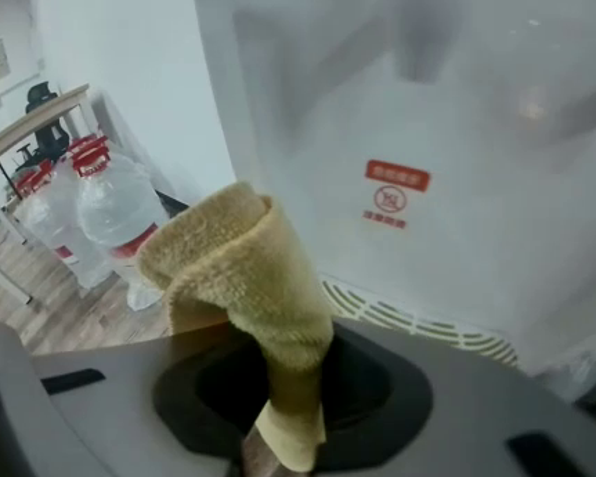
Operator: Give the depth of the spot at pixel (293, 295) relative to the camera.
Options: 7.9 cm | 0.8 cm | 1.7 cm | 3.7 cm
Robot: 7.9 cm
Operator: How far from the camera would you say the folded yellow cloth at (245, 267) is?
Options: 3.9 cm | 7.0 cm
Robot: 7.0 cm
Operator: Range to the spot at pixel (304, 288)?
Options: 1.9 cm | 4.0 cm | 8.3 cm
Robot: 8.3 cm
Operator: Please estimate how far the spot at pixel (293, 295) lies from the folded yellow cloth at (245, 267).
Options: 1.0 cm | 2.2 cm
Robot: 2.2 cm
Operator: Does the camera see the spot at pixel (296, 398) from a shorter distance than the spot at pixel (393, 387)?
Options: Yes | No
Robot: No
Operator: What's the distance to the spot at pixel (268, 284) from the camera position?
Options: 7.4 cm | 4.0 cm
Robot: 7.4 cm
